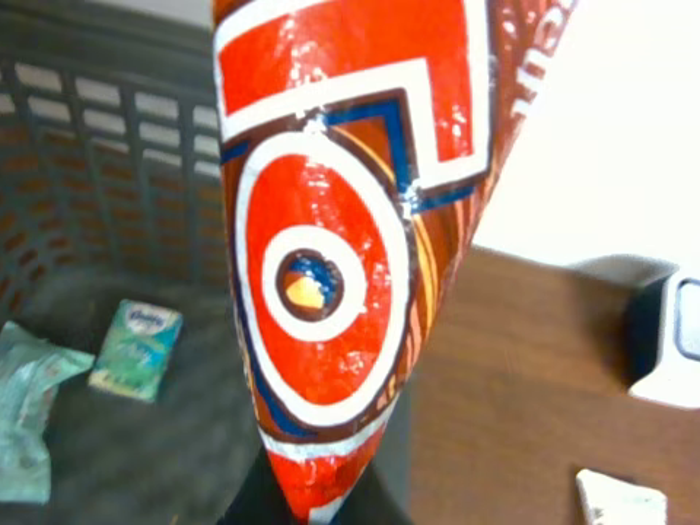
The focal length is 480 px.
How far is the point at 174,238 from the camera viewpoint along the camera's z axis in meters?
0.376

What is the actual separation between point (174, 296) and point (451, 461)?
0.305m

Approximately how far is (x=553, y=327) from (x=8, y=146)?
55.6cm

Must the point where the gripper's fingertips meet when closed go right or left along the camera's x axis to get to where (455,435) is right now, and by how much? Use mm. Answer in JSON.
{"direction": "right", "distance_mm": 111}

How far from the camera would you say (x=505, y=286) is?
580 millimetres

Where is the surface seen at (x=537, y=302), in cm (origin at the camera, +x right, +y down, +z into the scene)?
(22.2, 4.8, 57.8)

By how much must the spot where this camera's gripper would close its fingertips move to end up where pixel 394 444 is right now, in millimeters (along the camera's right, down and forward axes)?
(49, 139, 357)

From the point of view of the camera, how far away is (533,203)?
1.711 ft

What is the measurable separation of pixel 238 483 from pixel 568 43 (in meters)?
0.425

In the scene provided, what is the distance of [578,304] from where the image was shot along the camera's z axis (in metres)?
0.592

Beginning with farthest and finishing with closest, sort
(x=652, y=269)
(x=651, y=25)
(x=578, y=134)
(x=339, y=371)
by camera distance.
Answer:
(x=652, y=269)
(x=578, y=134)
(x=651, y=25)
(x=339, y=371)

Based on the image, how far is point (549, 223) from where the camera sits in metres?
0.545

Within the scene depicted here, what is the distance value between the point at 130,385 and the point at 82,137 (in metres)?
0.186

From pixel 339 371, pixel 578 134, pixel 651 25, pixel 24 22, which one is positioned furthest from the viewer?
pixel 578 134

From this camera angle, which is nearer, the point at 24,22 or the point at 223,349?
the point at 24,22

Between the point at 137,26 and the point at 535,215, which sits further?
the point at 535,215

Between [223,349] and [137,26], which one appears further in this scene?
[223,349]

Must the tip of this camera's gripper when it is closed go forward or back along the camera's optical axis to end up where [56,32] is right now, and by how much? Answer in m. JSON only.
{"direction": "forward", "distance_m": 0.148}

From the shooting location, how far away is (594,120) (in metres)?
0.422

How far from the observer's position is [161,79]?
25.9 centimetres

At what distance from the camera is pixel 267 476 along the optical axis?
0.067 m

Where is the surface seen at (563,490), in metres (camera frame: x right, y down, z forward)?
(0.207, 0.221, 0.469)

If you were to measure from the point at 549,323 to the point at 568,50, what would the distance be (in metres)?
0.311

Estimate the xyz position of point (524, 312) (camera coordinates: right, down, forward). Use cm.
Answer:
(20.3, 5.9, 56.6)

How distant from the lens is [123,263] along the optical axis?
0.411m

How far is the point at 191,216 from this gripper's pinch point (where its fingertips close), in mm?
289

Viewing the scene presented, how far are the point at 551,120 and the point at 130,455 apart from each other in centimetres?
45.0
